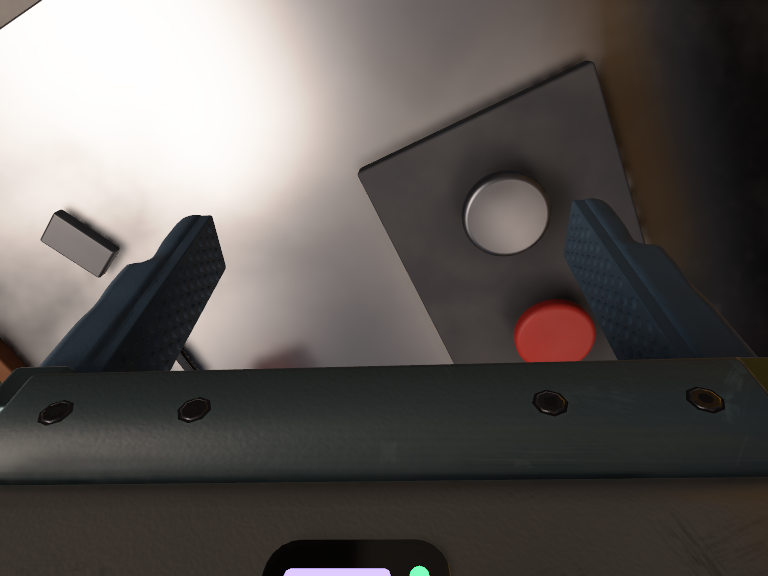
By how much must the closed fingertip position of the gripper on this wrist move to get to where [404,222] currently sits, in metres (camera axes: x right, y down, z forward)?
(0.012, -0.029, 0.192)

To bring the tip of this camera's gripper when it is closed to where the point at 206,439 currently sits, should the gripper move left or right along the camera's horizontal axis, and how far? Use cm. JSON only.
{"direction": "left", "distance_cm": 2.6}

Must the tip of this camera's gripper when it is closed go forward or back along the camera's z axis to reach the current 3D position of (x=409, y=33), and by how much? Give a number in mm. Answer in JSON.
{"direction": "forward", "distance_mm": 151}

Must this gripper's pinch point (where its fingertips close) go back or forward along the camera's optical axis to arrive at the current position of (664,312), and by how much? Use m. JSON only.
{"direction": "back", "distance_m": 0.057}

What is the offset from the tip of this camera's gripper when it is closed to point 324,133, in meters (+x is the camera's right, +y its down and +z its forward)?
(-0.042, -0.088, 0.182)

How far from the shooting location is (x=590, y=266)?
140 millimetres

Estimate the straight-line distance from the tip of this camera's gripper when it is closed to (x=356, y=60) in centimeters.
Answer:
20.6

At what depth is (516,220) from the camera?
0.320 metres

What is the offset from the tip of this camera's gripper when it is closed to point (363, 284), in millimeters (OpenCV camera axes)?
(-18, 14, 233)

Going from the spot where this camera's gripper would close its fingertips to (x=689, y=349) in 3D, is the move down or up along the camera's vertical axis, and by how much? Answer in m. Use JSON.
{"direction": "down", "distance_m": 0.029}

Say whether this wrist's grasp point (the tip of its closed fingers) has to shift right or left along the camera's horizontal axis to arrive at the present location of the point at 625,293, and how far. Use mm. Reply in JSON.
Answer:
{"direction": "right", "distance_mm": 54}

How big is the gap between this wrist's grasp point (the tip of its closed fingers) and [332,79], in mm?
207

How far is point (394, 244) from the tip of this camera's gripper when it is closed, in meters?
0.201

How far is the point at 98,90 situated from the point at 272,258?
16.1 centimetres

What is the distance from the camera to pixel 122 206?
0.379 m

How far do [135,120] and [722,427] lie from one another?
0.380 m

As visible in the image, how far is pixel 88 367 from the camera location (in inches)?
4.04

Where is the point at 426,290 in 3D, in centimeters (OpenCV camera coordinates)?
(3.2, 0.2, 37.9)

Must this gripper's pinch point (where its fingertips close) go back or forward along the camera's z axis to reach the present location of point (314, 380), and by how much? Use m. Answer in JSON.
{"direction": "back", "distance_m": 0.086}

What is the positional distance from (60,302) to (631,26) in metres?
0.465
